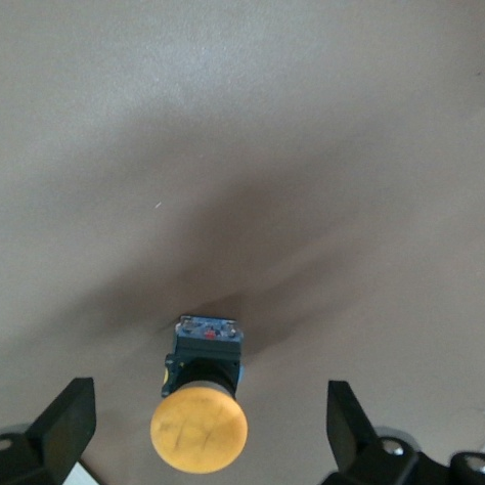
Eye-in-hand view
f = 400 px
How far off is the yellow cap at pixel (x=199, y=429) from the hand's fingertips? 17 millimetres
